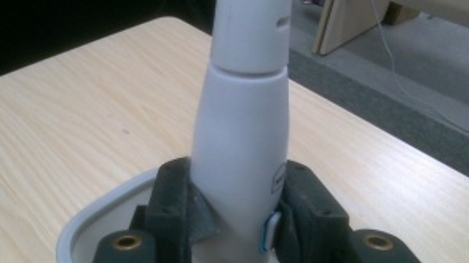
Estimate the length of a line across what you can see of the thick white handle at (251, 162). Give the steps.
Actual size ≈ 2.3 cm
Edges: (192, 157), (284, 166)
Apparent size = sqrt((284 - 192)^2 + (166 - 157)^2) = 92 px
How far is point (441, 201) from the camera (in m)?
0.304
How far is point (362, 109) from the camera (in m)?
1.404
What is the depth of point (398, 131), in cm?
132.5
